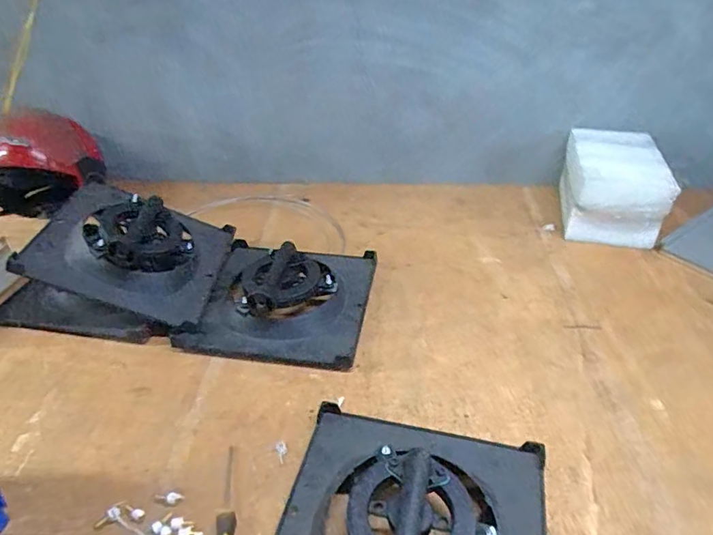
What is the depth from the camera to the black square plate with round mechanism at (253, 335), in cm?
92.2
